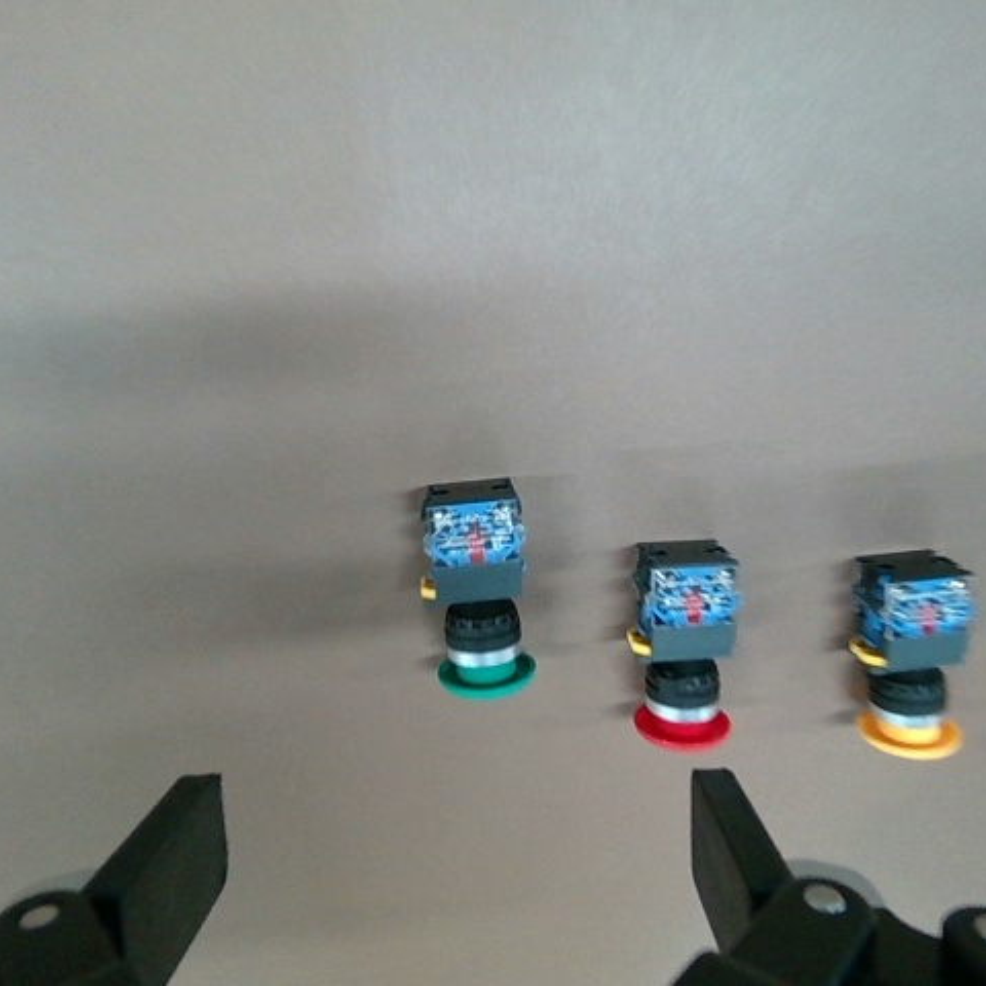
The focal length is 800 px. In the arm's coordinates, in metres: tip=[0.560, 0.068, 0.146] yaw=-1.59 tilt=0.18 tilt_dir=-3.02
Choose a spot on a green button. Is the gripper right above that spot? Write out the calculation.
Green button: pixel (475, 582)
Where the gripper would land: (467, 566)
Gap right in the image ≈ 0.003 m
Gap up in the image ≈ -0.007 m
Image right, in the arm's axes = (cos(yaw), sin(yaw)) = (cos(-1.59), sin(-1.59)) = (-0.019, -1.000)
Image up, in the arm's axes = (-sin(yaw), cos(yaw)) = (1.000, -0.019)
Move = gap right × image right + gap up × image up = 0.003 × (-0.019, -1.000) + (-0.007) × (1.000, -0.019) = (-0.007, -0.003) m
Target = tip + move = (0.560, 0.068) + (-0.007, -0.003) = (0.553, 0.065) m
Distance to move = √((-0.007)² + (-0.003)²) = 0.008 m
Lined up (within 0.02 m)? 0.008 < 0.02, so yes
